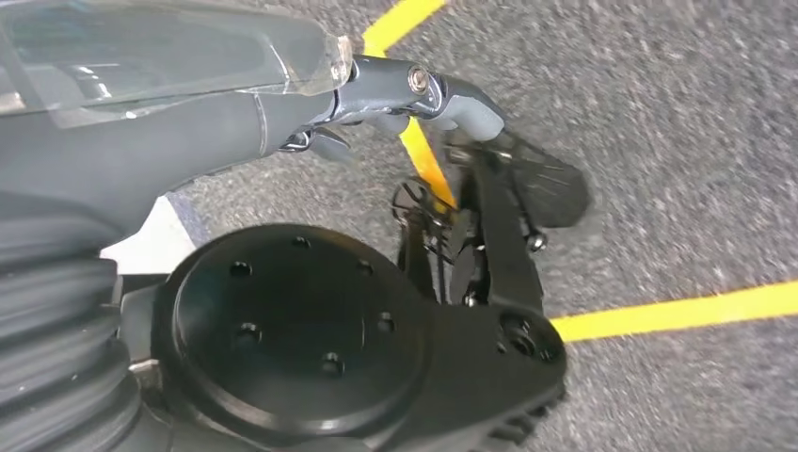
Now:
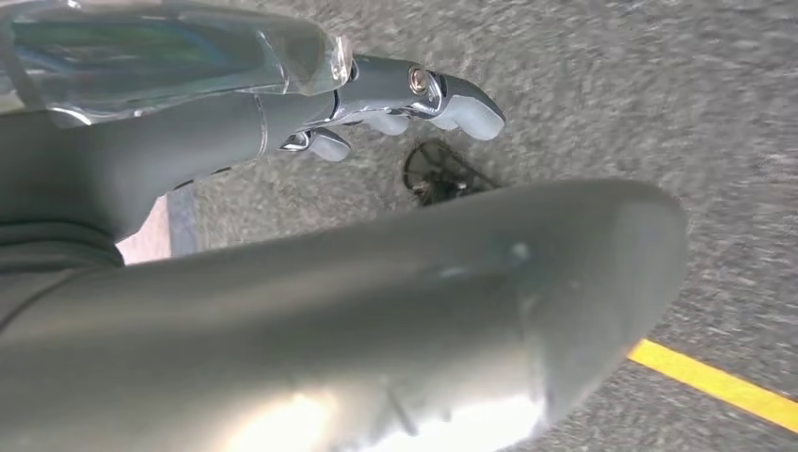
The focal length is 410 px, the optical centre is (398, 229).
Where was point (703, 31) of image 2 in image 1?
out of view
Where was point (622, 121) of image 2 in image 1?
[690, 106]
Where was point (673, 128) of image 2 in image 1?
[750, 118]
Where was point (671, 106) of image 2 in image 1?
[751, 93]
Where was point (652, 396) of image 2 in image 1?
[683, 401]
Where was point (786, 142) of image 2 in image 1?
out of view
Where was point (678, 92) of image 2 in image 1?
[762, 77]
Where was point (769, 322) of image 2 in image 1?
out of view
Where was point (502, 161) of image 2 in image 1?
[548, 141]
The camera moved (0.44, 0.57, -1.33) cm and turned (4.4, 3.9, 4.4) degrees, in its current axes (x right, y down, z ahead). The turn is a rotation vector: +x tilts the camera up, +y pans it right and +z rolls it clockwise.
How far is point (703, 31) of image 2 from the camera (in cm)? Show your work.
Same point in image 1: out of view, so can't triangulate
Depth ≈ 29.0 cm
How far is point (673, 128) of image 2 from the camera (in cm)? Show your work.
Same point in image 1: (750, 118)
Lens distortion: small
Without the rotation = (750, 118) rotated by (-4.4, -3.9, -4.4) degrees = (691, 132)
Shift in x = 691 - 673 = 18 px
Pixels from centre = 691 - 398 = 293 px
Depth = (focal length * move right - pixels from centre * move ahead) / shift = (410 * 0.44 - 293 * (-1.33)) / 18 = (180.4 - (-389.69)) / 18 = 570.09 / 18 = 31.7 cm
